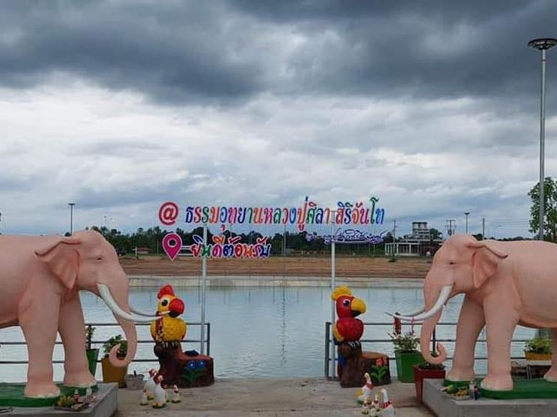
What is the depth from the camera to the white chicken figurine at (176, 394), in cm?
809.4
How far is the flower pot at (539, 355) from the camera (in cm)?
961.7
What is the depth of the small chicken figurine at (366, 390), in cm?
776.2
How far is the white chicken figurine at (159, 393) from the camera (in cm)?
775.4
